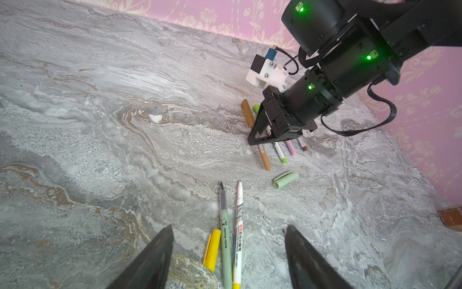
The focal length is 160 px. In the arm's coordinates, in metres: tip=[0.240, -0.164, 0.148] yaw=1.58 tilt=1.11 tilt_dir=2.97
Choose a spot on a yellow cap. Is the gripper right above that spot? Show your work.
Yellow cap: at (211, 250)
Going straight down, the gripper lands at: (189, 250)
Error right in the picture ≈ 0.026 m
Error up in the picture ≈ 0.001 m
Picture right, in the arm's axes = (cos(yaw), sin(yaw)) = (cos(1.58), sin(1.58)) = (-0.009, 1.000)
Picture up, in the arm's axes = (-sin(yaw), cos(yaw)) = (-1.000, -0.009)
Move = error right × picture right + error up × picture up = 0.026 × (-0.009, 1.000) + 0.001 × (-1.000, -0.009) = (-0.001, 0.026) m
Target = tip + move = (0.240, -0.164) + (-0.001, 0.026) = (0.239, -0.138) m
Length of the move = √((-0.001)² + 0.026²) = 0.026 m
Lined up (within 0.02 m)? 0.026 ≥ 0.02, so no
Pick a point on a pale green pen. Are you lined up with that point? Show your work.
Pale green pen: at (225, 238)
Going straight down, the gripper lands at: (189, 250)
Error right in the picture ≈ 0.043 m
Error up in the picture ≈ 0.014 m
Picture right, in the arm's axes = (cos(yaw), sin(yaw)) = (cos(1.58), sin(1.58)) = (-0.009, 1.000)
Picture up, in the arm's axes = (-sin(yaw), cos(yaw)) = (-1.000, -0.009)
Move = error right × picture right + error up × picture up = 0.043 × (-0.009, 1.000) + 0.014 × (-1.000, -0.009) = (-0.014, 0.043) m
Target = tip + move = (0.240, -0.164) + (-0.014, 0.043) = (0.226, -0.121) m
Length of the move = √((-0.014)² + 0.043²) = 0.045 m
Lined up (within 0.02 m)? 0.045 ≥ 0.02, so no
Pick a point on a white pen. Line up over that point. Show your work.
White pen: at (239, 225)
Going straight down, the gripper lands at: (189, 250)
Error right in the picture ≈ 0.063 m
Error up in the picture ≈ 0.028 m
Picture right, in the arm's axes = (cos(yaw), sin(yaw)) = (cos(1.58), sin(1.58)) = (-0.009, 1.000)
Picture up, in the arm's axes = (-sin(yaw), cos(yaw)) = (-1.000, -0.009)
Move = error right × picture right + error up × picture up = 0.063 × (-0.009, 1.000) + 0.028 × (-1.000, -0.009) = (-0.029, 0.063) m
Target = tip + move = (0.240, -0.164) + (-0.029, 0.063) = (0.211, -0.101) m
Length of the move = √((-0.029)² + 0.063²) = 0.069 m
Lined up already (within 0.02 m)? 0.069 ≥ 0.02, so no
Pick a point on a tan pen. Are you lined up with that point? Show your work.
Tan pen: at (263, 154)
Going straight down, the gripper lands at: (189, 250)
Error right in the picture ≈ 0.115 m
Error up in the picture ≈ 0.143 m
Picture right, in the arm's axes = (cos(yaw), sin(yaw)) = (cos(1.58), sin(1.58)) = (-0.009, 1.000)
Picture up, in the arm's axes = (-sin(yaw), cos(yaw)) = (-1.000, -0.009)
Move = error right × picture right + error up × picture up = 0.115 × (-0.009, 1.000) + 0.143 × (-1.000, -0.009) = (-0.144, 0.114) m
Target = tip + move = (0.240, -0.164) + (-0.144, 0.114) = (0.096, -0.050) m
Length of the move = √((-0.144)² + 0.114²) = 0.184 m
Lined up (within 0.02 m)? 0.184 ≥ 0.02, so no
